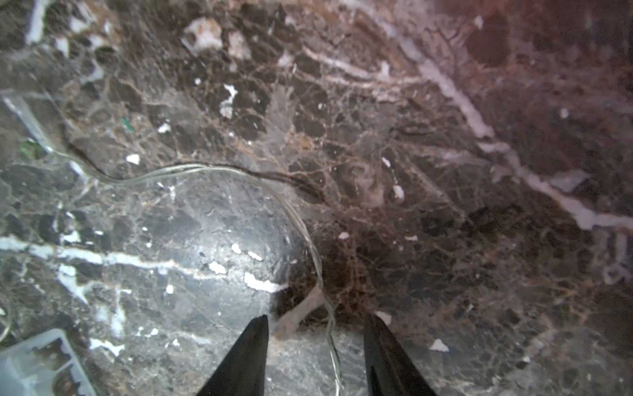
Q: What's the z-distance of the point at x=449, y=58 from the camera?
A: 8.5 cm
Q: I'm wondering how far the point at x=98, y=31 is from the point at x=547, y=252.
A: 20.8 cm
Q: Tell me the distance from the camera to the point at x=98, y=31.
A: 9.4 cm
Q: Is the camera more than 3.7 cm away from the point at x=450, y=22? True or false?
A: True
